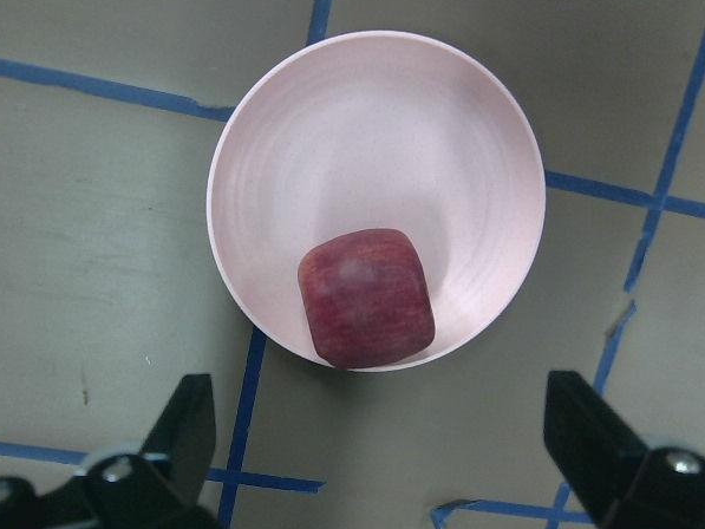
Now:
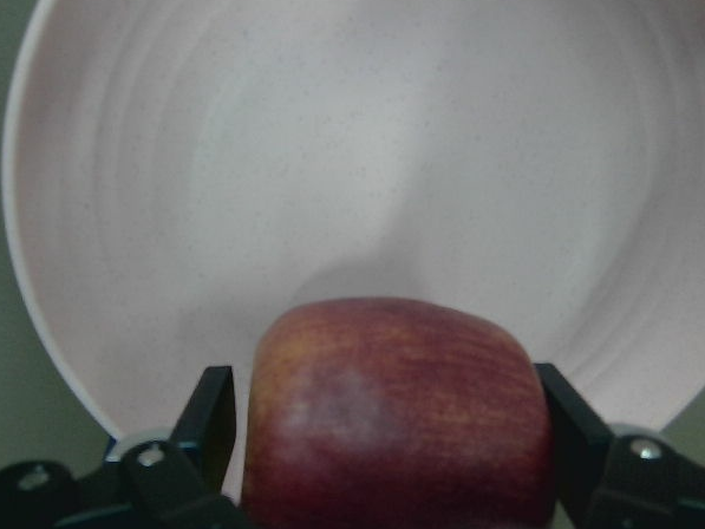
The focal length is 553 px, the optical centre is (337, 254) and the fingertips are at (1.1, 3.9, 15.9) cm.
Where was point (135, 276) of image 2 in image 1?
[254, 253]
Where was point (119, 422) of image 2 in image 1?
[252, 309]
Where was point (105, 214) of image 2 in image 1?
[240, 228]
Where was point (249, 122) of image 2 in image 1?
[296, 179]
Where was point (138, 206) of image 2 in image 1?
[253, 223]
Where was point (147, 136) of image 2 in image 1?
[254, 193]
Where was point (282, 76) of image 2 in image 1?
[307, 157]
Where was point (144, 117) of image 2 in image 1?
[252, 185]
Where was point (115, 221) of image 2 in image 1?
[244, 231]
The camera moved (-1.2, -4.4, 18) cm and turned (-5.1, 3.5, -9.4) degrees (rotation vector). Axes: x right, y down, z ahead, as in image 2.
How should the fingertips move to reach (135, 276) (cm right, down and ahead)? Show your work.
Same point in image 1: (254, 253)
Lens distortion: small
With the camera's turn undone = (254, 253) rotated by (5.1, -3.5, 9.4) degrees = (224, 187)
Shift in x = 224 − 135 = 89 px
Pixels from centre = 224 − 337 = -113 px
Depth = (focal length × move right − pixels from centre × move ahead) / shift = (553 × (-1.2) − (-113) × 18) / 89 = (-663.6 − (-2034)) / 89 = 1370.4 / 89 = 15.4 cm
Right of the camera = (x − centre x) × depth / focal length = (135 − 337) × 15.4 / 553 = -5.6 cm
Down from the camera = (y − centre y) × depth / focal length = (276 − 254) × 15.4 / 553 = 0.6 cm
From the fingertips = (right, down, depth) − fingertips = (-5.6, 0.6, 15.4) − (1.1, 3.9, 15.9) = (-6.7, -3.3, -0.5) cm
If I closed now, would that point be between the fingertips? no
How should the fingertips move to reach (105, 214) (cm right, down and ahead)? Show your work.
Same point in image 1: (240, 228)
Lens distortion: small
With the camera's turn undone = (240, 228) rotated by (5.1, -3.5, 9.4) degrees = (214, 159)
Shift in x = 214 − 105 = 109 px
Pixels from centre = 214 − 337 = -123 px
Depth = (focal length × move right − pixels from centre × move ahead) / shift = (553 × (-1.2) − (-123) × 18) / 109 = (-663.6 − (-2214)) / 109 = 1550.4 / 109 = 14.2 cm
Right of the camera = (x − centre x) × depth / focal length = (105 − 337) × 14.2 / 553 = -6.0 cm
Down from the camera = (y − centre y) × depth / focal length = (214 − 254) × 14.2 / 553 = -1.0 cm
From the fingertips = (right, down, depth) − fingertips = (-6.0, -1.0, 14.2) − (1.1, 3.9, 15.9) = (-7.1, -4.9, -1.7) cm
If I closed now, would that point be between the fingertips? no
